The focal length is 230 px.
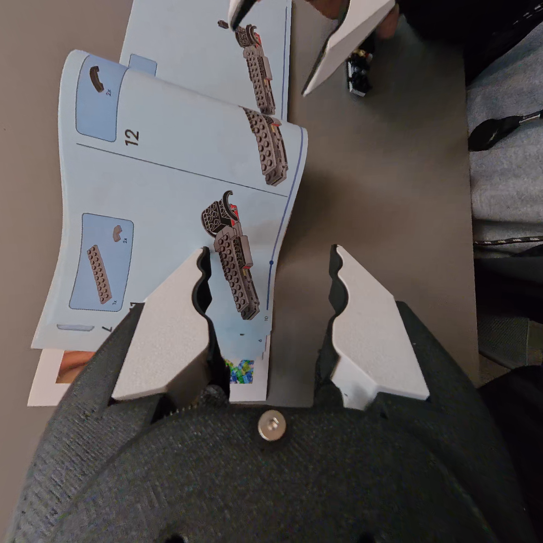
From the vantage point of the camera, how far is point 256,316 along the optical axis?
0.157 metres

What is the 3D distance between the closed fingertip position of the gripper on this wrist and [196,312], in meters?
0.080

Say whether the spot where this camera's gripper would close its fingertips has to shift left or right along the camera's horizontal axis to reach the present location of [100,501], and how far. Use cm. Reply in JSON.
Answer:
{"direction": "left", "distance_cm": 3.1}

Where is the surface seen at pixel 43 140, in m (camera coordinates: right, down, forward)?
(-0.138, -0.079, 0.137)

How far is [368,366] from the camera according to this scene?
6.6 centimetres

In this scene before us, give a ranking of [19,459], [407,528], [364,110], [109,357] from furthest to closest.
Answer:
[364,110] → [19,459] → [109,357] → [407,528]

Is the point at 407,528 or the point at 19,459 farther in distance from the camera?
the point at 19,459

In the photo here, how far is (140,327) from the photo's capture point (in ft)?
0.260

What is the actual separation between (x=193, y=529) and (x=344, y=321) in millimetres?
63

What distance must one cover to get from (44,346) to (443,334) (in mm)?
290

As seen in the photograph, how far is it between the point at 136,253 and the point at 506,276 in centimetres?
34.9

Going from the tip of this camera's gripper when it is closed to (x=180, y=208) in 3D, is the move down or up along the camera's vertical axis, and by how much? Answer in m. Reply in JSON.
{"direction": "up", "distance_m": 0.021}

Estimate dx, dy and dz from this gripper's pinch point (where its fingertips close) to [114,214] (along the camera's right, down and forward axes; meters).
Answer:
(-0.090, -0.016, -0.023)

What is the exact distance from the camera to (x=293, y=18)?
0.221 metres

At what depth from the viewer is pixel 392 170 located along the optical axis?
0.740 ft

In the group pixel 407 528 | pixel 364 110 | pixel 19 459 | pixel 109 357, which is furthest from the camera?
pixel 364 110

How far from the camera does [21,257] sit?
124 millimetres

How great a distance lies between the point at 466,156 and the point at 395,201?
138 mm

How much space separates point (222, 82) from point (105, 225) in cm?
14.6

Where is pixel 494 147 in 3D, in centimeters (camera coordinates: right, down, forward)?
(24.1, -13.4, 24.6)

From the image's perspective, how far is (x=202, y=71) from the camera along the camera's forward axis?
17.8 cm

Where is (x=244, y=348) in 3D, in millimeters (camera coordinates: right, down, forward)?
(-18, 51, 151)

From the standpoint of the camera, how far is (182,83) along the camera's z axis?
0.171 meters

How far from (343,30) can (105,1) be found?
175mm

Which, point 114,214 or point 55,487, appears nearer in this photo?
point 55,487

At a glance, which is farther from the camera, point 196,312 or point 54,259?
point 54,259

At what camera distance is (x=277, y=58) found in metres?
0.204
